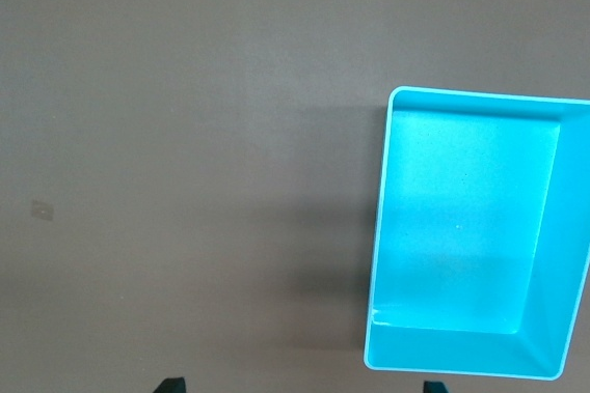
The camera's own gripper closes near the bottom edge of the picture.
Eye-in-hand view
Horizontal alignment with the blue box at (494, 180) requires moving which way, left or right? From what I can see, right.
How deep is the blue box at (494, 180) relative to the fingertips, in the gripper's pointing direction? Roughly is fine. Around 37 centimeters forward.
